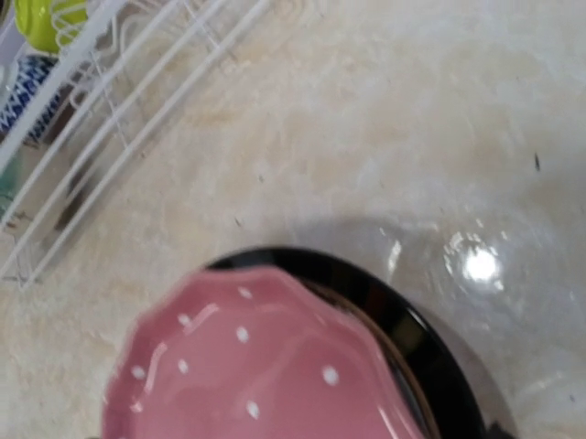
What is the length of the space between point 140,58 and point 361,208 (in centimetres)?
29.9

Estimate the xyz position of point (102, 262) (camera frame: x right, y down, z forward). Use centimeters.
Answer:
(-15.8, 3.6, 38.0)

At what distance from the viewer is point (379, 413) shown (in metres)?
0.162

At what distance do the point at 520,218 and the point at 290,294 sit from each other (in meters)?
0.114

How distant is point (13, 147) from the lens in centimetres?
29.5

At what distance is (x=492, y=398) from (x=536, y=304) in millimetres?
47

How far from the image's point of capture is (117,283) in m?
0.361

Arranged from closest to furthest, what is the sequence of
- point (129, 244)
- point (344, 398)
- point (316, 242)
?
1. point (344, 398)
2. point (316, 242)
3. point (129, 244)

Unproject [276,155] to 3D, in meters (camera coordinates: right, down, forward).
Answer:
(-0.007, -0.042, 0.300)

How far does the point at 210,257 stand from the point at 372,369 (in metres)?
0.171

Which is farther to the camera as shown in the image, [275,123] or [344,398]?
[275,123]

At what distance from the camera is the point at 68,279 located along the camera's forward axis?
406mm

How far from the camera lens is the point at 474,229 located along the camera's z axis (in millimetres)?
217

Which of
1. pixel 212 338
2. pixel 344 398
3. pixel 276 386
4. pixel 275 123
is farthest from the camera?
pixel 275 123

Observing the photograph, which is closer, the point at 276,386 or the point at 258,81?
the point at 276,386

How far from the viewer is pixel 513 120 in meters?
0.219

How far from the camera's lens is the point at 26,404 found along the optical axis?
15.77 inches

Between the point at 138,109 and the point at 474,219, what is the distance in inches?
12.38

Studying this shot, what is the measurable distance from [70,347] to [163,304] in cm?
20.6

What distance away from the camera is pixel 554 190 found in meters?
0.200

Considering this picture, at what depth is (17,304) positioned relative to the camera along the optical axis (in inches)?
17.90

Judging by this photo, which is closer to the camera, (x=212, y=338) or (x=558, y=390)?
(x=558, y=390)

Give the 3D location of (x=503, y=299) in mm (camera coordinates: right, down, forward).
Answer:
(98, 37, 201)
